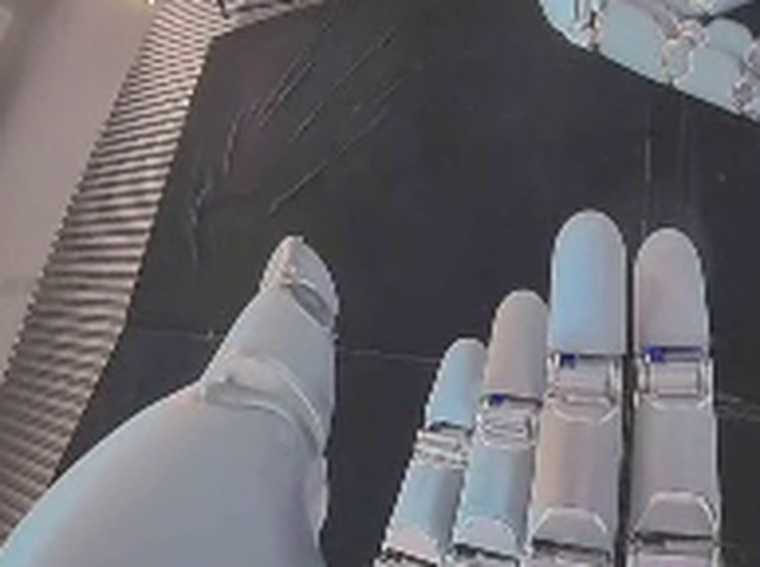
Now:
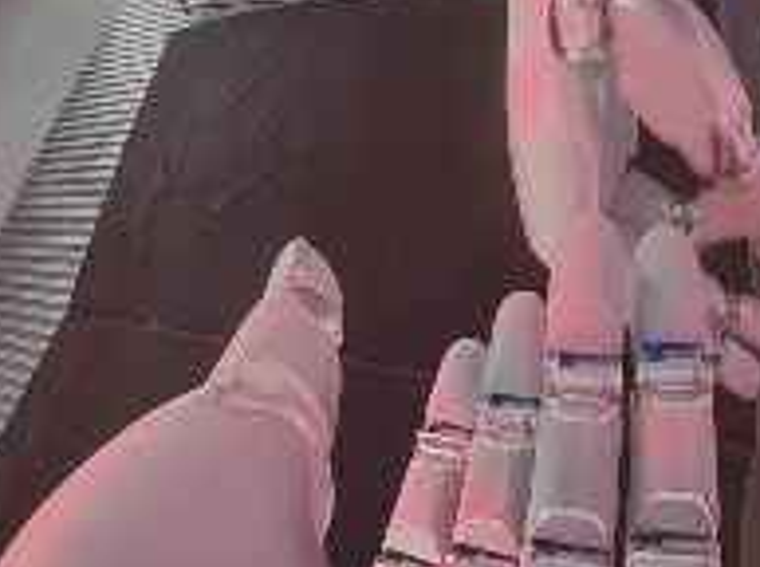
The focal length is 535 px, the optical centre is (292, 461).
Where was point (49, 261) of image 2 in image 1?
[104, 275]
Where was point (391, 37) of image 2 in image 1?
[438, 25]
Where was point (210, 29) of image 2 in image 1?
[251, 31]
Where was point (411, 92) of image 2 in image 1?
[462, 80]
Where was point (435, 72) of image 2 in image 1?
[485, 58]
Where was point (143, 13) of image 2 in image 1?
[182, 22]
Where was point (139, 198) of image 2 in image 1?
[192, 207]
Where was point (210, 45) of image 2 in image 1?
[253, 47]
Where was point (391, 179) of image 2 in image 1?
[448, 171]
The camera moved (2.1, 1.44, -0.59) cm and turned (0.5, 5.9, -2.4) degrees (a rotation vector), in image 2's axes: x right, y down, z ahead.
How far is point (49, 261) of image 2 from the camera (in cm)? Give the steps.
In image 1: (104, 275)
Lens distortion: too large to triangulate
Depth by eye ≈ 123.1 cm
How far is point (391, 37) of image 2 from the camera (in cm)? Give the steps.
In image 1: (438, 25)
Lens distortion: too large to triangulate
Depth by eye ≈ 98.0 cm
